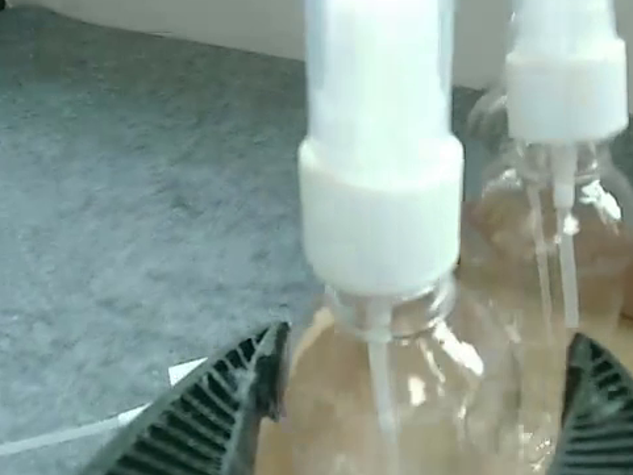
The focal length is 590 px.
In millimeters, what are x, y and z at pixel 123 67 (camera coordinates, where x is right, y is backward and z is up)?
(-150, -469, 132)

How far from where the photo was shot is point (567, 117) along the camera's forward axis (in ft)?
0.367

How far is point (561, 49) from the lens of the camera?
107 millimetres

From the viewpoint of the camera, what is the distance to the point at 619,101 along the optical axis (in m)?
0.113

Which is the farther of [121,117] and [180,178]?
[121,117]

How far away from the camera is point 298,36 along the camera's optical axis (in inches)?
17.74

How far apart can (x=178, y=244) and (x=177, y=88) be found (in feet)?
0.614

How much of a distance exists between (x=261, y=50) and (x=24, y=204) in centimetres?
23.3

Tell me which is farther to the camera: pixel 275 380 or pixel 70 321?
pixel 70 321

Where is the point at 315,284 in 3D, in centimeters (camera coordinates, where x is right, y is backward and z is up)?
(-0.1, -24.9, -2.0)

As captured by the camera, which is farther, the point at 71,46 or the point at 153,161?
the point at 71,46

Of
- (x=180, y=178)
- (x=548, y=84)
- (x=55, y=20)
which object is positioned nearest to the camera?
(x=548, y=84)

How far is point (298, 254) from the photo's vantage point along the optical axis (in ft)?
0.871

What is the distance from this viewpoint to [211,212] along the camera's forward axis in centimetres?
29.9

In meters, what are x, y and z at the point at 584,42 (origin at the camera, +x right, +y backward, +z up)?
(0.049, -0.106, 0.036)

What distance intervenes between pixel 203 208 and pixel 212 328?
0.086 meters

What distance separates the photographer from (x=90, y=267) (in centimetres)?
27.2

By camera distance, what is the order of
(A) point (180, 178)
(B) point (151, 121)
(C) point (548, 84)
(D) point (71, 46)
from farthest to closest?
(D) point (71, 46) > (B) point (151, 121) > (A) point (180, 178) > (C) point (548, 84)

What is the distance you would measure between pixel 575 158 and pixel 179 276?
184 mm

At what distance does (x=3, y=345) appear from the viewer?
23.8cm

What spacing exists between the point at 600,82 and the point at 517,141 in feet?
0.065

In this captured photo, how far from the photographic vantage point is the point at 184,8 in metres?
0.500

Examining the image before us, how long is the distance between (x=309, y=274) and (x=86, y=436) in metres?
0.103
